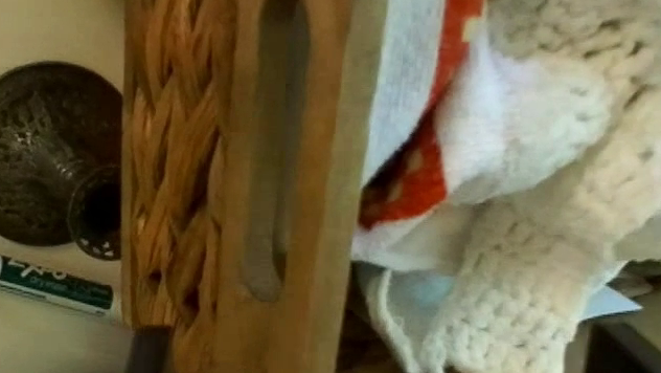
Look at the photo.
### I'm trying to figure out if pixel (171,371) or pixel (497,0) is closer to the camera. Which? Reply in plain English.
It looks like pixel (171,371) is nearer.

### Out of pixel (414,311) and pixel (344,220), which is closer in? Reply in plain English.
It's pixel (344,220).

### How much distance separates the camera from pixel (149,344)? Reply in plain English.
It's roughly 141 mm from the lens.

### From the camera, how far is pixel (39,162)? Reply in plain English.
344 mm, roughly.

